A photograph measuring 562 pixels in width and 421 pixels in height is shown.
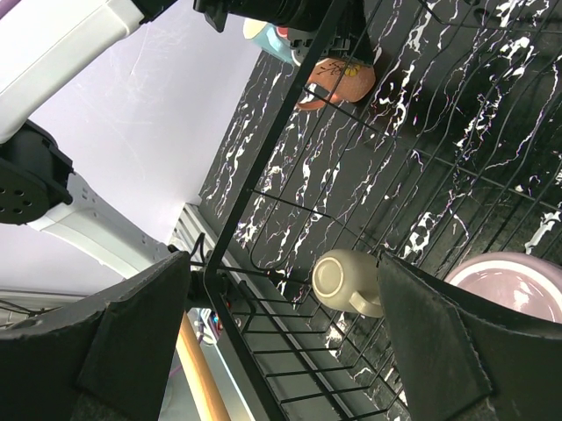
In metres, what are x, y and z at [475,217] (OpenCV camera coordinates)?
(0.182, 0.004, 0.325)

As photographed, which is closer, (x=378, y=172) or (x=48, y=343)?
(x=48, y=343)

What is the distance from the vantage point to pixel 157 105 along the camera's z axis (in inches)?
28.22

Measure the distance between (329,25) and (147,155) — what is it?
0.550m

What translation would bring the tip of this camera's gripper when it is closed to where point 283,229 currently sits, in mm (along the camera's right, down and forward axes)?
(0, 4, 392)

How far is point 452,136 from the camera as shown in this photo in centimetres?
36.2

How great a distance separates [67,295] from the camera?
2.589 ft

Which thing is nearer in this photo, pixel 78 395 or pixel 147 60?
pixel 78 395

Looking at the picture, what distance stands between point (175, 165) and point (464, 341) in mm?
786

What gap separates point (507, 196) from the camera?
0.309 metres

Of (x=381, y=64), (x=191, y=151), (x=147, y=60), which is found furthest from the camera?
(x=191, y=151)

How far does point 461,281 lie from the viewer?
0.214 metres

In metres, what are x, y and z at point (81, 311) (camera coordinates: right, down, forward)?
(-0.049, 0.024, 0.082)

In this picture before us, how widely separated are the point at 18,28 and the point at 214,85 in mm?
525

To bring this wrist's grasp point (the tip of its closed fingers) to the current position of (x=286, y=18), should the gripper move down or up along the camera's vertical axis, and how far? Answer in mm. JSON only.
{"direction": "up", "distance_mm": 200}

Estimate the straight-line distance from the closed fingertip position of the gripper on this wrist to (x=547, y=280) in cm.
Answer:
14.5

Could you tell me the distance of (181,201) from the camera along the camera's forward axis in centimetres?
84.0

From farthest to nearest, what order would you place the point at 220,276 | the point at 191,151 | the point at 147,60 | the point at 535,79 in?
the point at 191,151 → the point at 147,60 → the point at 220,276 → the point at 535,79

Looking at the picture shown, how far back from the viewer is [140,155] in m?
0.745

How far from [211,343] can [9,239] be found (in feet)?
1.541

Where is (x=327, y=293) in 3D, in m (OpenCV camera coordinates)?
(0.043, 0.078, 0.338)

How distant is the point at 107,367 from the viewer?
0.264ft

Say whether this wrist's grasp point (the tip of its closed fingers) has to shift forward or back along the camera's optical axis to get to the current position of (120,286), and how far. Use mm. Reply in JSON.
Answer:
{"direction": "back", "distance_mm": 47}

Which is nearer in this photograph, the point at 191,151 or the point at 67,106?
the point at 67,106

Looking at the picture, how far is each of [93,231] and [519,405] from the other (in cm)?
42.8

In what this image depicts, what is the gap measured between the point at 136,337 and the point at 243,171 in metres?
0.591

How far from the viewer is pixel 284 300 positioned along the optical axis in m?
0.502
